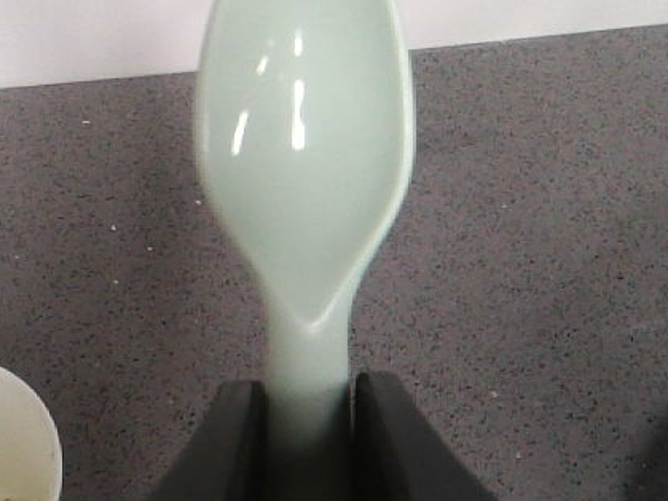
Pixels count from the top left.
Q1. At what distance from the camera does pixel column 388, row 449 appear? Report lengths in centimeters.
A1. roughly 9.4cm

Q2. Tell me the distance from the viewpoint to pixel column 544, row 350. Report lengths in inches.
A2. roughly 17.0in

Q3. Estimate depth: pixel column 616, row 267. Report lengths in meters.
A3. roughly 0.471m

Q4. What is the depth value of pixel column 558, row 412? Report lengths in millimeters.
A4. roughly 414mm

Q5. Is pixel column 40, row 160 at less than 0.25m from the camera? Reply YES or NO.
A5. NO

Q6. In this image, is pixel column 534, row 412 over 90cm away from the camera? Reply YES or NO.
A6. NO

